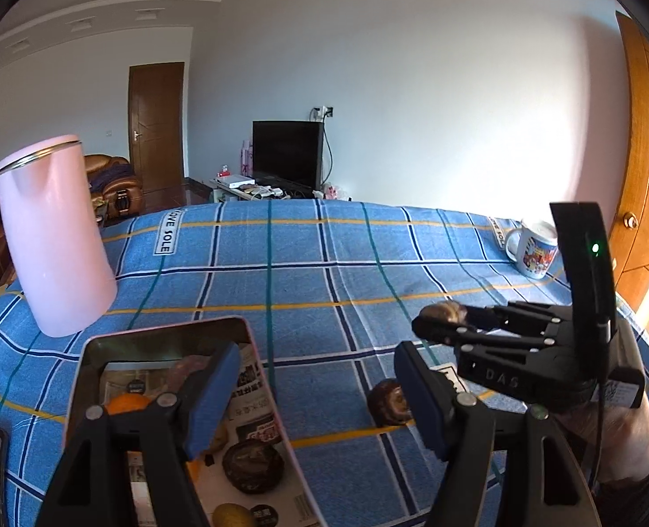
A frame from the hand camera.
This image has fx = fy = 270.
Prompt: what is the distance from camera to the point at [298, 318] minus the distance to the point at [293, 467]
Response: approx. 6.7 inches

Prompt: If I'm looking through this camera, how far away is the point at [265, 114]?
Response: approx. 80.5 inches

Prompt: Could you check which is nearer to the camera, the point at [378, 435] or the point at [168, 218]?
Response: the point at [378, 435]

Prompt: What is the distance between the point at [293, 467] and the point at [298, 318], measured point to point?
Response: approx. 6.9 inches

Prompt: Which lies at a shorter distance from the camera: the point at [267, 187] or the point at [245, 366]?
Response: the point at [245, 366]

